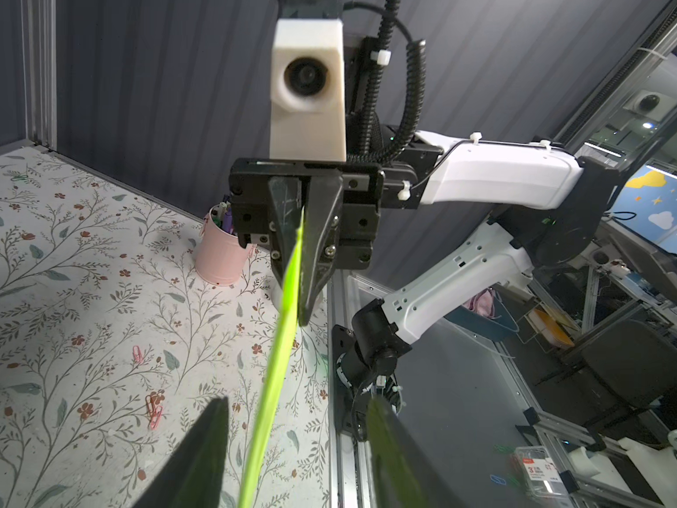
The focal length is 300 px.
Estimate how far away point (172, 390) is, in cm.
39.5
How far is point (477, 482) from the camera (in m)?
0.489
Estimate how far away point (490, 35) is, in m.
0.528
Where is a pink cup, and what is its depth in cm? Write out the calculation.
Position in the image: (220, 255)
Edges: (200, 241), (244, 263)
Size in the image = sqrt((244 - 200)^2 + (263 - 241)^2) = 49 px
Physical size: about 8.6 cm
Distance from the camera = focal length * physical size / size in the image = 300 * 8.6 / 49 = 52.7 cm
